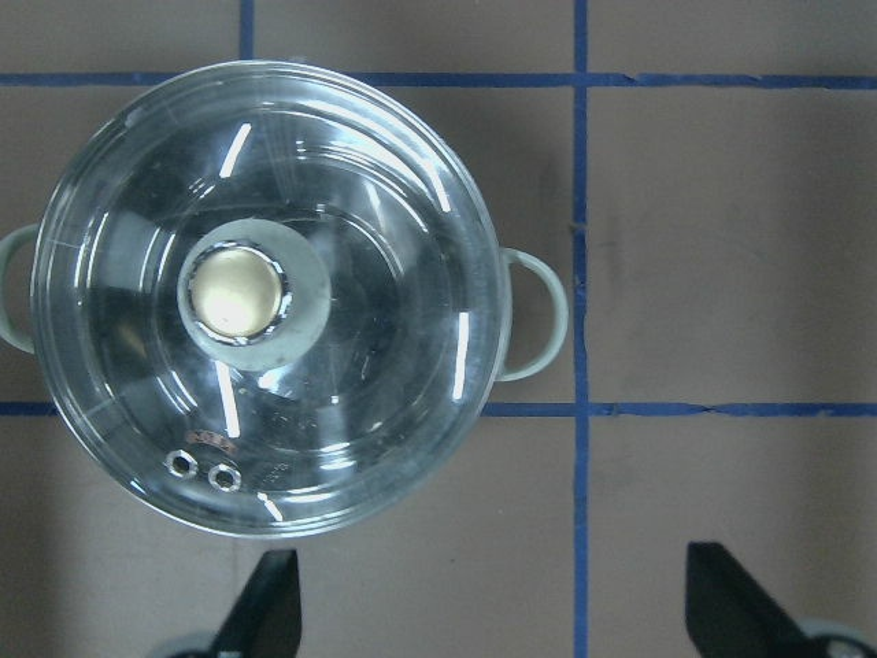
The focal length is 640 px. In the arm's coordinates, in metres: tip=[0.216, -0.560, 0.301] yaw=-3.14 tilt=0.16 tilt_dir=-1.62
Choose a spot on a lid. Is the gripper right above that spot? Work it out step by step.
Lid: at (272, 295)
Where the gripper would land: (457, 430)
Offset right in the picture ≈ -0.081 m
Offset up in the picture ≈ 0.079 m
Picture right, in the arm's axes = (cos(yaw), sin(yaw)) = (cos(-3.14), sin(-3.14)) = (-1.000, -0.002)
Picture up, in the arm's axes = (-sin(yaw), cos(yaw)) = (0.002, -1.000)
Move = offset right · picture right + offset up · picture up = -0.081 · (-1.000, -0.002) + 0.079 · (0.002, -1.000) = (0.081, -0.079) m
Target = tip + move = (0.216, -0.560) + (0.081, -0.079) = (0.297, -0.639) m
Distance to move = √(0.081² + (-0.079)²) = 0.113 m
Lined up (within 0.02 m)? 0.113 ≥ 0.02, so no
